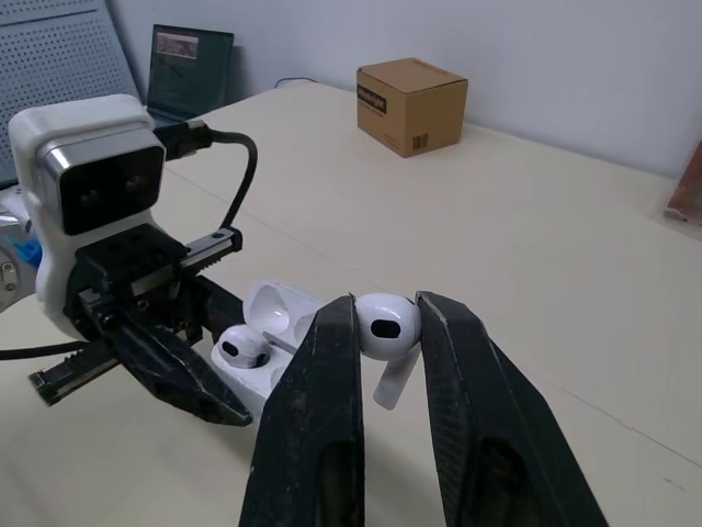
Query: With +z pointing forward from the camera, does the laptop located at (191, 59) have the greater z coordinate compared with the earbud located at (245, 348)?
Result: yes
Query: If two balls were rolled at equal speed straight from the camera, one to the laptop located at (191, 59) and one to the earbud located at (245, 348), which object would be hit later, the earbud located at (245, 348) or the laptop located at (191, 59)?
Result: the laptop
